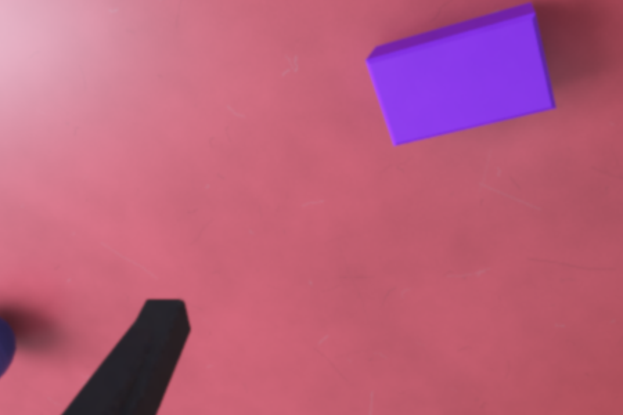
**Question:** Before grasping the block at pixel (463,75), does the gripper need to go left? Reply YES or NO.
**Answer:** NO

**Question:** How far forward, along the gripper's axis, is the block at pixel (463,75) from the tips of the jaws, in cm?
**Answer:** ~9.4 cm

